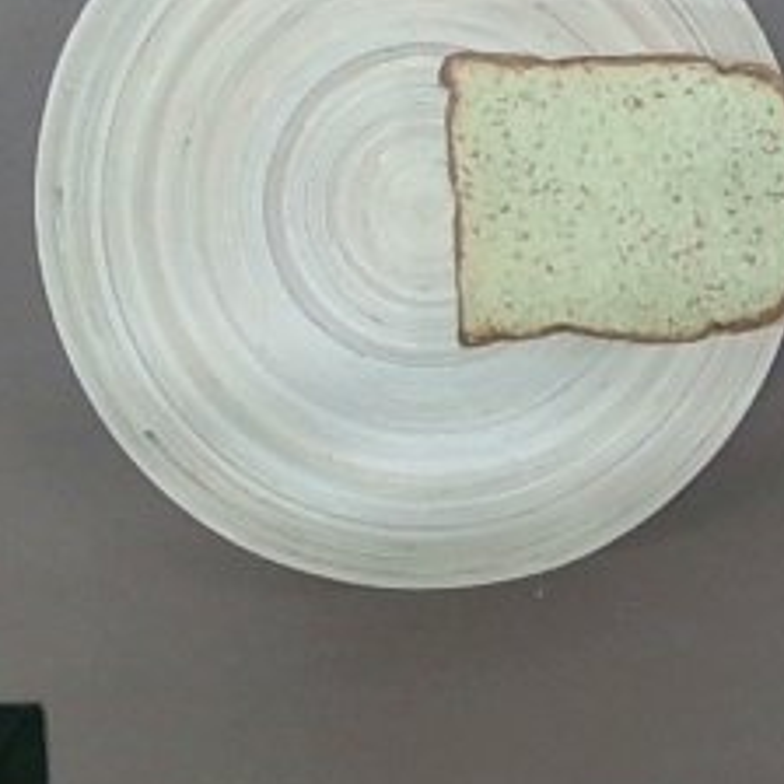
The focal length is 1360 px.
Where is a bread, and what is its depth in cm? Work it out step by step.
Pixel: (642, 194)
Opposite edges: (628, 58), (633, 338)
Apparent span = sqrt((633 - 628)^2 + (338 - 58)^2) = 280 px
Actual span ≈ 10.7 cm
Distance = focal length * actual span / apparent span = 1360 * 10.7 / 280 = 52.0 cm
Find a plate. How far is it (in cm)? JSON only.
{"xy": [243, 183], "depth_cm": 54.5}
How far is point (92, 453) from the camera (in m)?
0.57
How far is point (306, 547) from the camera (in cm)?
55.0
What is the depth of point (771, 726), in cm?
58.5
